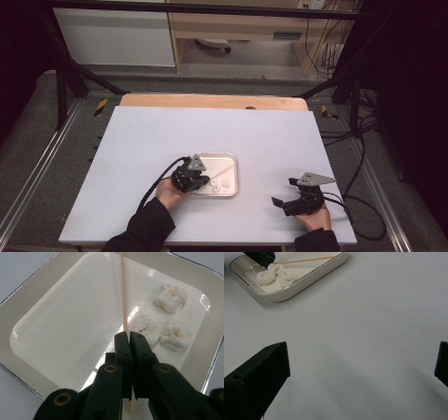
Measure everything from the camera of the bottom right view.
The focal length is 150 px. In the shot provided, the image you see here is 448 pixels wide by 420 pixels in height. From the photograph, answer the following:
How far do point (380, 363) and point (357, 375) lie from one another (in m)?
0.021

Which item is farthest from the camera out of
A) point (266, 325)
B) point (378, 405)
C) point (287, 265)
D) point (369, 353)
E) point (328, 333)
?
point (287, 265)

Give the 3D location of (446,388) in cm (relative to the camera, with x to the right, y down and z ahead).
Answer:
(7.6, 3.6, 9.8)

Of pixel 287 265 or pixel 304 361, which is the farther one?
pixel 287 265

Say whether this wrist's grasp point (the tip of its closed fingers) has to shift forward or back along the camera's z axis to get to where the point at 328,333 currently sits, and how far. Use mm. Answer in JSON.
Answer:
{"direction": "forward", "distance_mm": 36}

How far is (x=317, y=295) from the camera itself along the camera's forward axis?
186 mm

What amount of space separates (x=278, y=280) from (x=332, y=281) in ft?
0.258

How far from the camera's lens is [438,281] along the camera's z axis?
0.530 ft

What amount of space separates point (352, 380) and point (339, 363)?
0.059 feet

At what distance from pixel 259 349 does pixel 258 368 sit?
94 mm

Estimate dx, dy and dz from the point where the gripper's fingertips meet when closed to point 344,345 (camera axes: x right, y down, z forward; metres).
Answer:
(-0.009, 0.000, 0.024)

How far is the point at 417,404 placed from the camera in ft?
0.314

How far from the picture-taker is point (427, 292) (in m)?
0.155

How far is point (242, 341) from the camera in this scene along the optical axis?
0.163 m

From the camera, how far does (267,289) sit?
21.2 cm

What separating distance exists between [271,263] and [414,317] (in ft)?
0.709

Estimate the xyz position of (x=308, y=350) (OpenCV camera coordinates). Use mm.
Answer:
(-25, 13, 140)

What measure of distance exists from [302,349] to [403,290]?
0.410ft

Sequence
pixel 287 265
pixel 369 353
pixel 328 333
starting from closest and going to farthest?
1. pixel 369 353
2. pixel 328 333
3. pixel 287 265

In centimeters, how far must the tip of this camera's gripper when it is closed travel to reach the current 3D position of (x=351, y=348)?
2.1

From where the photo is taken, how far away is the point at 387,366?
0.378ft

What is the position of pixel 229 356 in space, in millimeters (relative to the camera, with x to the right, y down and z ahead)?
(-103, 19, 155)

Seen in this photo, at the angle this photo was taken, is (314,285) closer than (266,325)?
No

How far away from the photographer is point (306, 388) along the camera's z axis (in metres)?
0.118

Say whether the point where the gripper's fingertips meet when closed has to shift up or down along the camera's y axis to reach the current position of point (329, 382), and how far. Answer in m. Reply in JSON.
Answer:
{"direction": "down", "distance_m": 0.027}

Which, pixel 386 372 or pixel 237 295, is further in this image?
pixel 237 295

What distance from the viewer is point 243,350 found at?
155 millimetres
